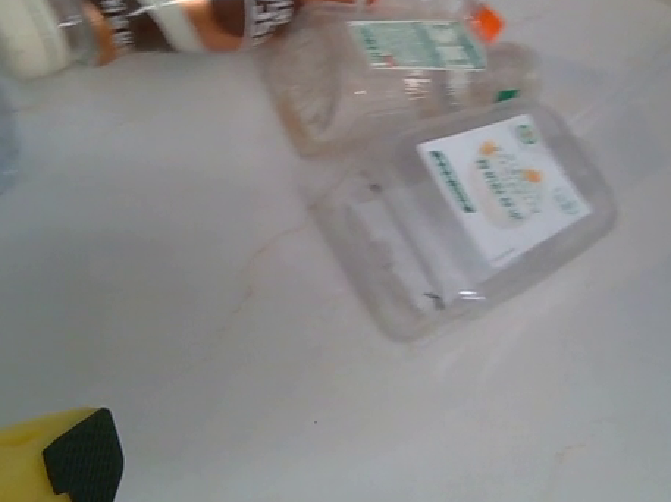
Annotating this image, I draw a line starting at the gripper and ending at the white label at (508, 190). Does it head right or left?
Right.
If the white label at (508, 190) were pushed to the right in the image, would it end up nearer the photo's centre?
No.
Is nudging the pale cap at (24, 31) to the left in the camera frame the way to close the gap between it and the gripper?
No.
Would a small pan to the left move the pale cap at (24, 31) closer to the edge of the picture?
No.
